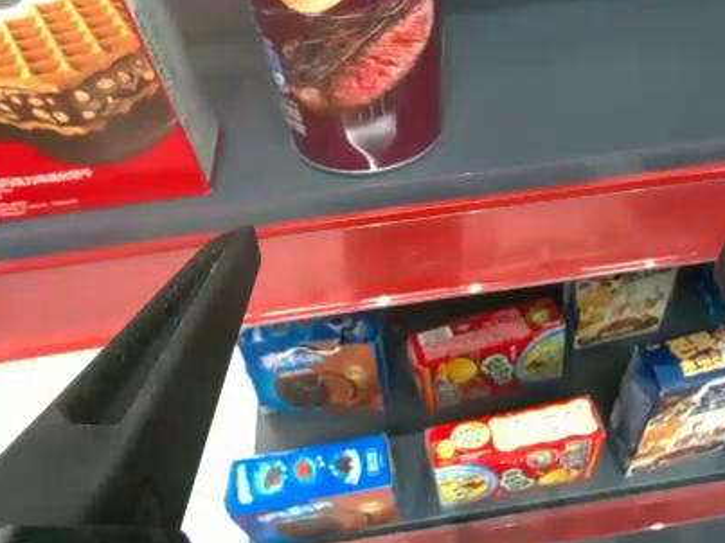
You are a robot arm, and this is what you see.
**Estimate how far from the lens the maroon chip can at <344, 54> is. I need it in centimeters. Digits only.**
18.7

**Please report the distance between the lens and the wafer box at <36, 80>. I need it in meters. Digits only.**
0.185

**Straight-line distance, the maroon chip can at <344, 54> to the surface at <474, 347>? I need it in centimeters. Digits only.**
34.5

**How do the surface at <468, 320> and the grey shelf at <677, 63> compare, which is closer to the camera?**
grey shelf at <677, 63>

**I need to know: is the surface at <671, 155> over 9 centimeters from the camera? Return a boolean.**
true

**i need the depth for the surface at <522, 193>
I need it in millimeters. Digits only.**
204

